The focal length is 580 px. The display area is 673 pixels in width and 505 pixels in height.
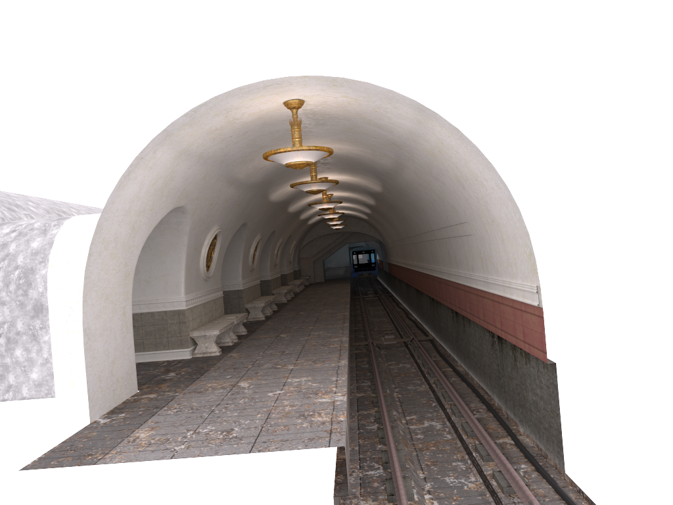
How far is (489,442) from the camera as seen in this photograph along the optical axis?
7656mm

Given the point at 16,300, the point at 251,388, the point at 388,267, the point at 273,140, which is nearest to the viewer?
the point at 251,388

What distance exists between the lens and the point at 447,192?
10.3 m

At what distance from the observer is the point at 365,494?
6836mm

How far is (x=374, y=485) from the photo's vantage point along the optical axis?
708 cm

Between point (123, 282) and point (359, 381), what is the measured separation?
6.17 meters

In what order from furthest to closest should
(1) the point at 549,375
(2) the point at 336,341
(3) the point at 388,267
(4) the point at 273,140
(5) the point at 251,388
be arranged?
(3) the point at 388,267
(2) the point at 336,341
(4) the point at 273,140
(5) the point at 251,388
(1) the point at 549,375

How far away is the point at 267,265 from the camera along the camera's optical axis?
23485 mm

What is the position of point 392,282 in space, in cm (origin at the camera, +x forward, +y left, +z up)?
(3535, -341, -181)

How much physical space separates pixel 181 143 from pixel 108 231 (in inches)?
59.9

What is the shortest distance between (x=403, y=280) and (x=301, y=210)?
6011 mm

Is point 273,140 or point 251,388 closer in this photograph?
point 251,388

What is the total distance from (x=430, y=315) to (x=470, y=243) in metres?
8.23

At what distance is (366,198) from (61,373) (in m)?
13.9

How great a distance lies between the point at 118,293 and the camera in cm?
824

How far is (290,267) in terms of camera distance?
103 ft

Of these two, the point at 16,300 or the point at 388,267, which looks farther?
the point at 388,267

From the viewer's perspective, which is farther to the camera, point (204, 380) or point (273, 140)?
point (273, 140)

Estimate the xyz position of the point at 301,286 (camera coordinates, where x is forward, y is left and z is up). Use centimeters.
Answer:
(3248, 192, -189)

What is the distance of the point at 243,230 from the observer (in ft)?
55.0

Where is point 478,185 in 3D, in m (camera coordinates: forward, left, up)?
(8.19, -1.99, 0.94)

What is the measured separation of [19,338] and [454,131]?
706cm

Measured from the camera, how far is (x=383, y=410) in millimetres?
9524
